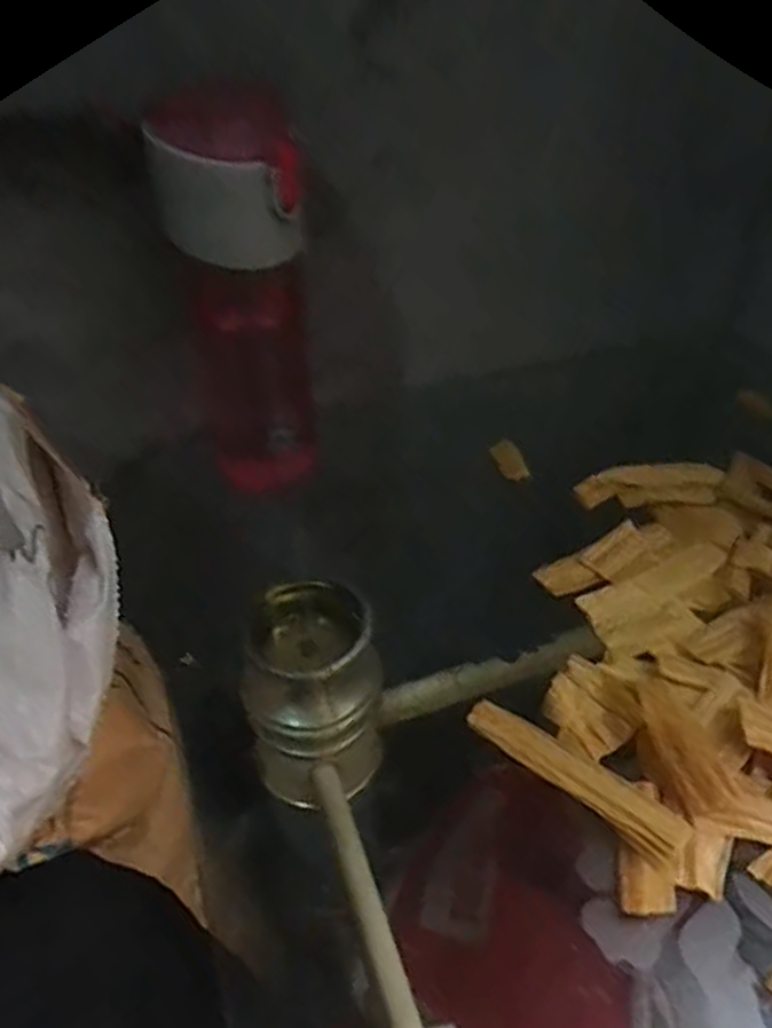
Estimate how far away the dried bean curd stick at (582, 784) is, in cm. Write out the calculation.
Endpoints: (472, 708), (684, 853)
Actual size ~ 11.2 cm
Apparent size = sqrt((684 - 472)**2 + (853 - 708)**2) = 257 px
Focal length ~ 760 px
Distance from the camera = focal length * actual size / apparent size = 760 * 11.2 / 257 = 33.1 cm
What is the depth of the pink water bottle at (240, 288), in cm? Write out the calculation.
Endpoints: (203, 87), (297, 481)
Actual size ~ 23.6 cm
Apparent size = sqrt((297 - 203)**2 + (481 - 87)**2) = 405 px
Distance from the camera = focal length * actual size / apparent size = 760 * 23.6 / 405 = 44.3 cm
